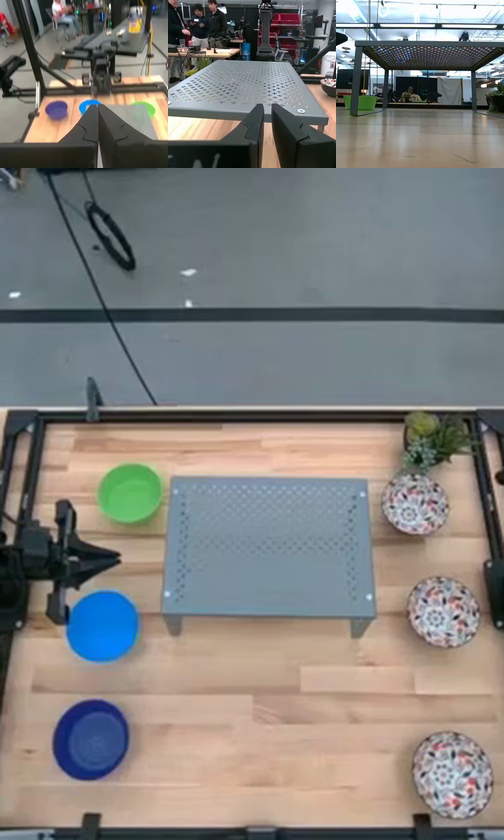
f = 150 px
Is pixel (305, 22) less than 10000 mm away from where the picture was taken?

yep

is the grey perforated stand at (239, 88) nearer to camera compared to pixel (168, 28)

yep

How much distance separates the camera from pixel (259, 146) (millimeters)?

It's roughly 67 mm from the lens.

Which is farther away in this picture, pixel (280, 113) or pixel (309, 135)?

Pixel (280, 113).

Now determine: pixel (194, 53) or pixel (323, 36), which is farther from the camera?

Pixel (323, 36) is farther.

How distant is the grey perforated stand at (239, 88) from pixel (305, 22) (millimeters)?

My estimate is 4770 mm.

